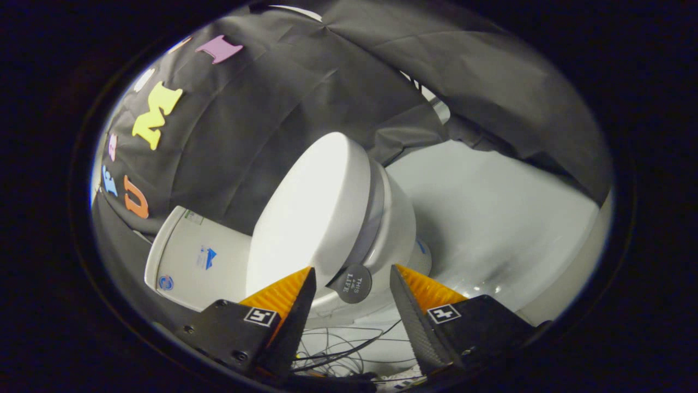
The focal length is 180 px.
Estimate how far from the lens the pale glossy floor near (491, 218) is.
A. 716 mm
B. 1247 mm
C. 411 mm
C.
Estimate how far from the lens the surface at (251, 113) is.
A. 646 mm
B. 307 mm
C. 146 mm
A.
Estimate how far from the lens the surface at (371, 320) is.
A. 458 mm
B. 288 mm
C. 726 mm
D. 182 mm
A.
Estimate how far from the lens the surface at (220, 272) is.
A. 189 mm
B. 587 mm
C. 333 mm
C.
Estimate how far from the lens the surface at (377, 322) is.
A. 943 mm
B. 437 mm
B.
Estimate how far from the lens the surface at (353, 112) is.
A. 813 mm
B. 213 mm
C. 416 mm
A.
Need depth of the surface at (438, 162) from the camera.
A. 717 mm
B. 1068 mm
A.
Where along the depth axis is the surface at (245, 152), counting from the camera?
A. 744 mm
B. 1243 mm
A.
